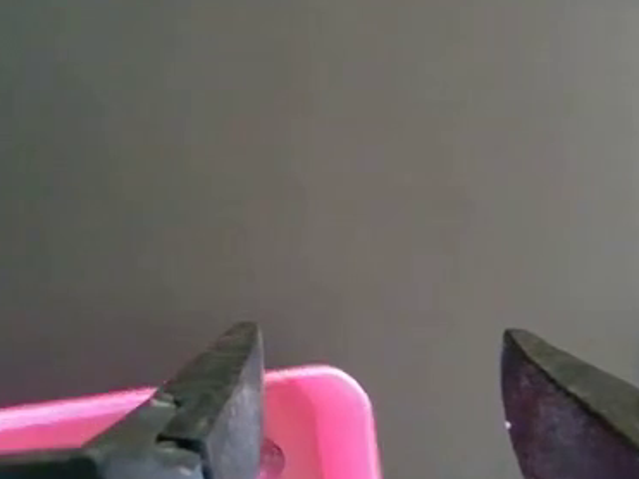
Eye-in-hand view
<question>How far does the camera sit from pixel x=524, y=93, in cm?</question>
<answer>The depth is 31.2 centimetres.</answer>
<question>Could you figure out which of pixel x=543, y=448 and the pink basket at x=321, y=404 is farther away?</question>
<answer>The pink basket at x=321, y=404 is the farther one.</answer>
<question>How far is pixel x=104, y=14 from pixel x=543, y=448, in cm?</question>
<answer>Looks like 28.2 centimetres.</answer>
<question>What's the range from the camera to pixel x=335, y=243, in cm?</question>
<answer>27.7 centimetres.</answer>
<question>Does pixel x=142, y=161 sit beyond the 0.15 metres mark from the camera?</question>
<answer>Yes</answer>
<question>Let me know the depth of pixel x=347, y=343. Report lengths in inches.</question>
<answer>I'd estimate 10.6 inches.</answer>
